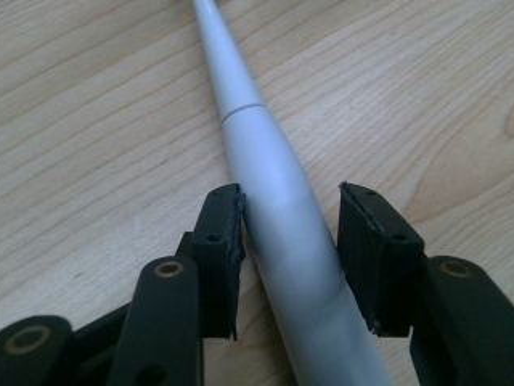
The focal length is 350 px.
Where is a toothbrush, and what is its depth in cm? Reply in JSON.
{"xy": [333, 354], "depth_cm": 8.3}
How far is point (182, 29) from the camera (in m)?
0.136
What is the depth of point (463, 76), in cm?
13.8
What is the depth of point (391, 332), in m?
0.076
